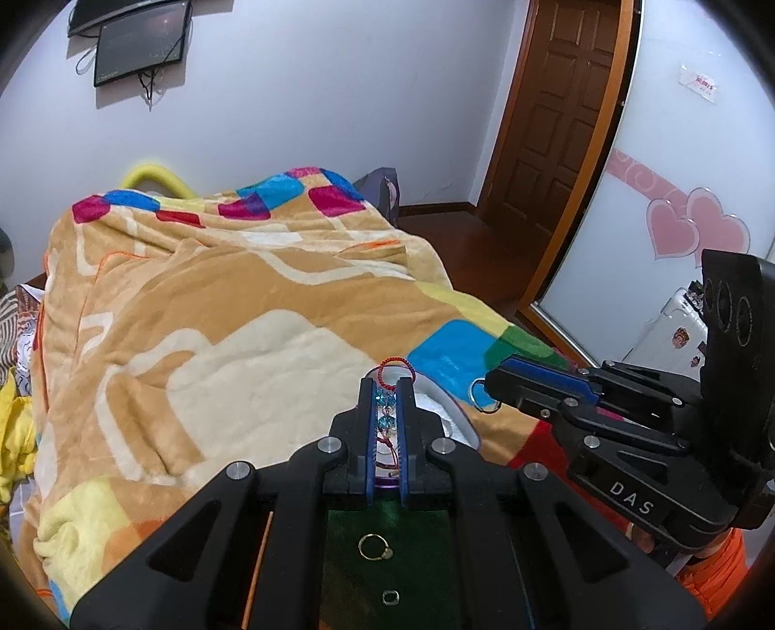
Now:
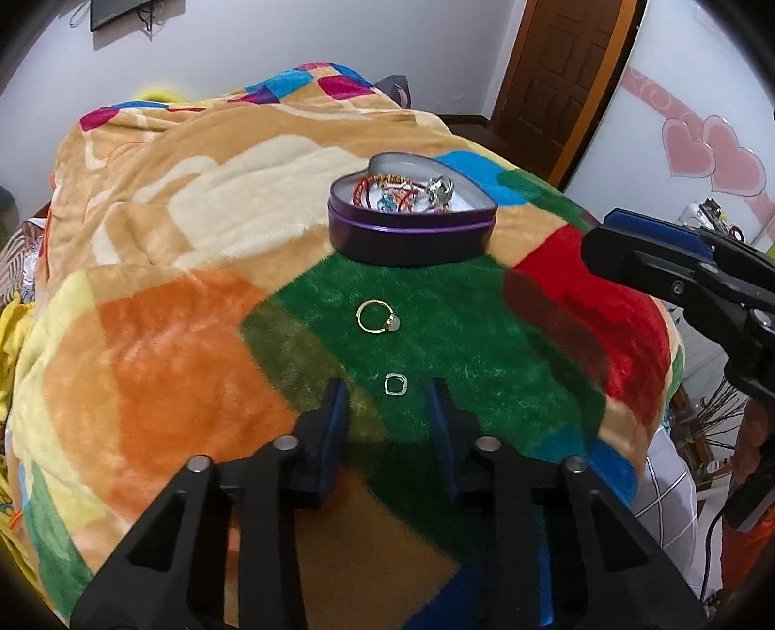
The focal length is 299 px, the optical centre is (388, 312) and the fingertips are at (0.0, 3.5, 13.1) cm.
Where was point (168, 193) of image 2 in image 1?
[165, 370]
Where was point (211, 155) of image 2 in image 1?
[203, 331]
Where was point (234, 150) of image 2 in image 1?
[226, 327]
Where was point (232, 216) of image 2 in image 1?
[235, 420]
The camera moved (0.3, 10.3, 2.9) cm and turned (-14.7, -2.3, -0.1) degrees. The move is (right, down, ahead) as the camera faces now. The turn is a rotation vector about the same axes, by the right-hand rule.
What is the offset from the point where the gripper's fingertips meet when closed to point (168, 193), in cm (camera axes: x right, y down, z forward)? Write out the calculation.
Same point in image 1: (165, 370)
Lens distortion: too large to triangulate
Depth ≈ 19.8 cm
Right of the camera ≈ -19.7 cm
Down from the camera ≈ -10.7 cm
From the fingertips = (right, down, depth) − fingertips = (-19.7, -10.7, 19.8) − (0.0, 3.5, 13.1) = (-19.7, -14.2, 6.7) cm
Would the fingertips close on that exact spot? no
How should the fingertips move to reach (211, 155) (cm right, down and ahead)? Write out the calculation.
Same point in image 1: (203, 331)
Lens distortion: too large to triangulate
Depth ≈ 22.1 cm
Right of the camera ≈ -17.0 cm
Down from the camera ≈ -15.1 cm
From the fingertips = (right, down, depth) − fingertips = (-17.0, -15.1, 22.1) − (0.0, 3.5, 13.1) = (-17.0, -18.6, 9.0) cm
Would the fingertips close on that exact spot? no
